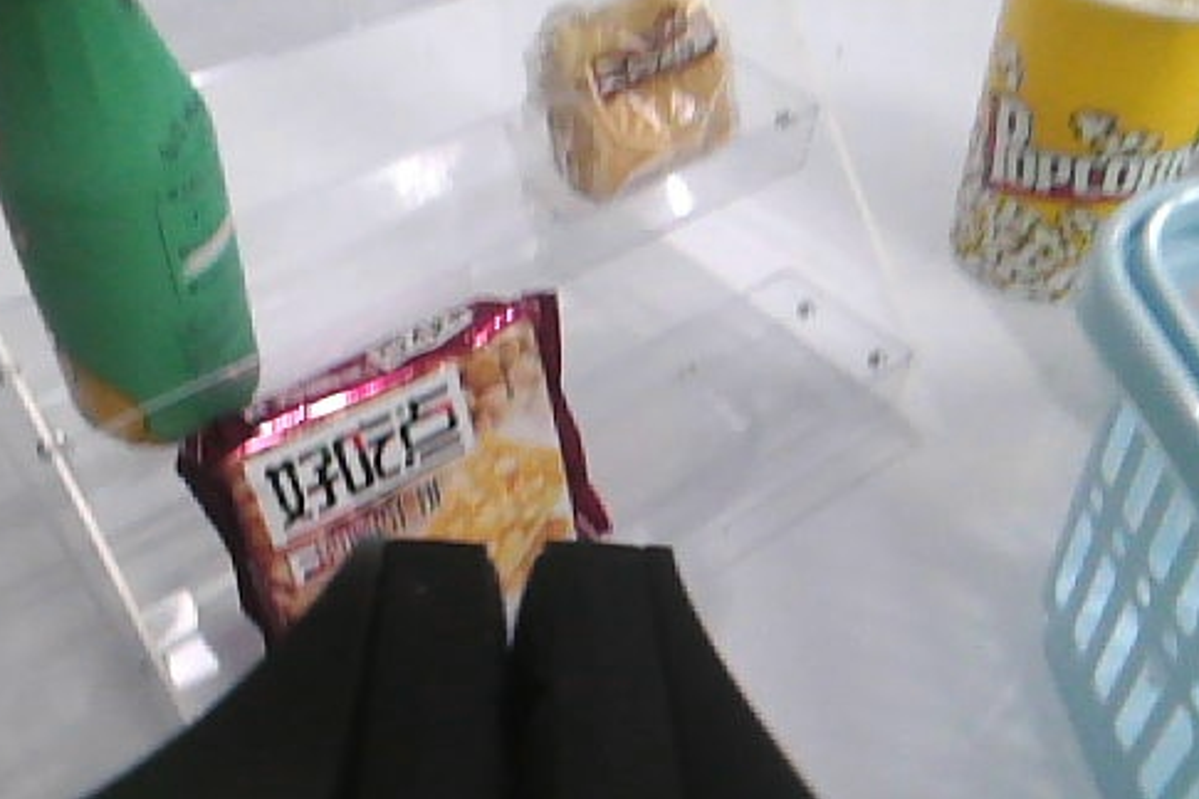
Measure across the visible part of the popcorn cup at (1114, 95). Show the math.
Physical size ≈ 10.2 cm
Endpoints: (999, 25), (1197, 146)
Size in the image = √((1197 − 999)² + (146 − 25)²) = 232 px
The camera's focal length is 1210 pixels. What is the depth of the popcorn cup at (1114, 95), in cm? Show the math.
Distance = focal length × physical size / size in the image = 1210 × 10.2 / 232 = 53.2 cm
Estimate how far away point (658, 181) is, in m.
0.500
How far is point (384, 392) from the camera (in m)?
0.402
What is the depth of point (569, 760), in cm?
8.3
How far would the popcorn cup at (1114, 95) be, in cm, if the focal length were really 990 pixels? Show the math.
Distance = focal length × physical size / size in the image = 990 × 10.2 / 232 = 43.5 cm
